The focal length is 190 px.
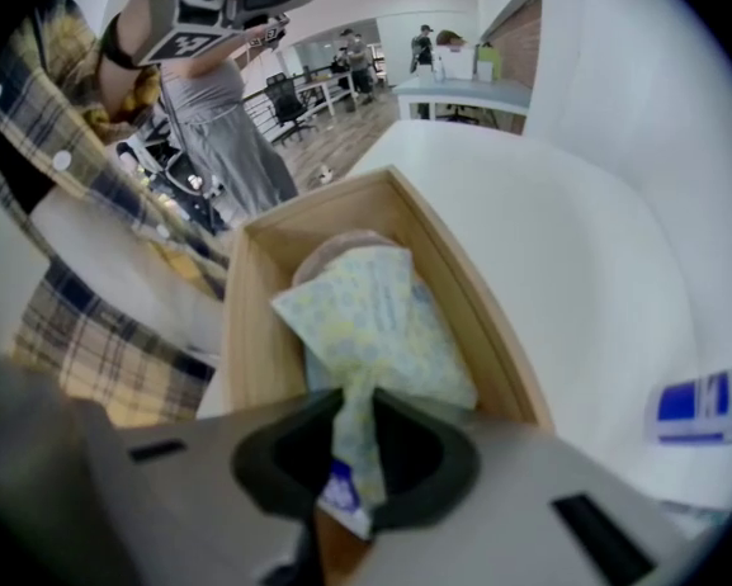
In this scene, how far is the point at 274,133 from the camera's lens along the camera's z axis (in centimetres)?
282.5

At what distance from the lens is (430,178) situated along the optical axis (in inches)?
8.70

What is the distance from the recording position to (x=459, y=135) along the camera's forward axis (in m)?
0.28

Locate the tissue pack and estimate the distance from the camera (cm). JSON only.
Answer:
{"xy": [379, 313], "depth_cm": 10.9}

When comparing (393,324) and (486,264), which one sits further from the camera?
(486,264)

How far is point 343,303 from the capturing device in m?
0.11

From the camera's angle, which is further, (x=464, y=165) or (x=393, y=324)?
(x=464, y=165)

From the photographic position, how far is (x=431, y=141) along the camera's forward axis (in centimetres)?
27.6

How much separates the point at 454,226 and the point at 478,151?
0.656 feet

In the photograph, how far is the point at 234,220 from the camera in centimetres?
184.5

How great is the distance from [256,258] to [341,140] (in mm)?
3087

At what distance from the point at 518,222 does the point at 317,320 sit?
8.69 inches

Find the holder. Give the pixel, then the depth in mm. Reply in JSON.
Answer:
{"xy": [250, 321], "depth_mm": 96}

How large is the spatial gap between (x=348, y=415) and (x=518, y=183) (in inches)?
12.63

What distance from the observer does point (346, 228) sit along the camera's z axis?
5.80 inches

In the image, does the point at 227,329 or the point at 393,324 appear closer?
the point at 227,329

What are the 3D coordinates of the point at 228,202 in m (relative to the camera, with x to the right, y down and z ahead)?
(-1.833, -1.240, 2.087)

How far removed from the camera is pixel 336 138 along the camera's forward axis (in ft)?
7.76

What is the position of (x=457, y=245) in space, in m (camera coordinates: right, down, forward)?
(0.044, -0.023, 0.086)
